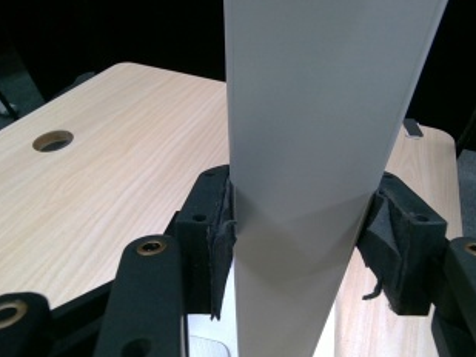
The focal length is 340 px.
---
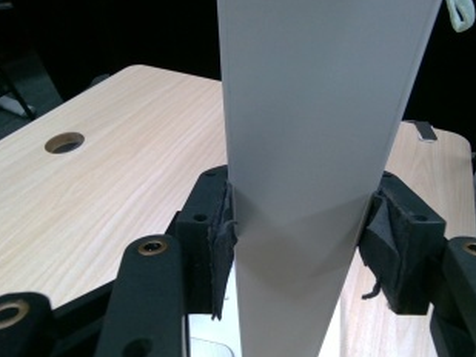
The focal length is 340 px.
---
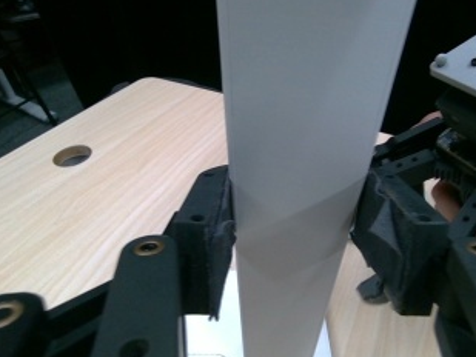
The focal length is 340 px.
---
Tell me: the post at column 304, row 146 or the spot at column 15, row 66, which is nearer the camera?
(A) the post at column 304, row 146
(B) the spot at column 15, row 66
A
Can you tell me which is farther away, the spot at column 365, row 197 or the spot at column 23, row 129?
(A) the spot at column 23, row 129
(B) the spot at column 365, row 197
A
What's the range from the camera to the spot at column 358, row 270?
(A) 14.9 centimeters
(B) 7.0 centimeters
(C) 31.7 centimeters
C
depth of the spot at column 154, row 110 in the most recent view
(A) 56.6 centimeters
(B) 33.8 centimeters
A
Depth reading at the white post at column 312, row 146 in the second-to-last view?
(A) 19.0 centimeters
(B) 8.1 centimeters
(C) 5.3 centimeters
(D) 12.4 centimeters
B
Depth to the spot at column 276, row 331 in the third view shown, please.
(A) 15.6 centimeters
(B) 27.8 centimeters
A
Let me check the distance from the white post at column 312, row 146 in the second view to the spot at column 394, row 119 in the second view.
2.0 centimeters.
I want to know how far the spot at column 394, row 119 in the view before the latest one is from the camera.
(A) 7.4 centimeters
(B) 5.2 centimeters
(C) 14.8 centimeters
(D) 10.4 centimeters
A
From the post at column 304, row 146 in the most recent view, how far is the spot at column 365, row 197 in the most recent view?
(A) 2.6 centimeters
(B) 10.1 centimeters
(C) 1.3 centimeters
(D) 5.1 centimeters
A
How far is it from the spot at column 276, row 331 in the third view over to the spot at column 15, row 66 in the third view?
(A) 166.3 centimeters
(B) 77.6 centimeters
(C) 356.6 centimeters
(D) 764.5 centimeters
A
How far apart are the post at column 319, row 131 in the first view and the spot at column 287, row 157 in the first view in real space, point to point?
1.1 centimeters.
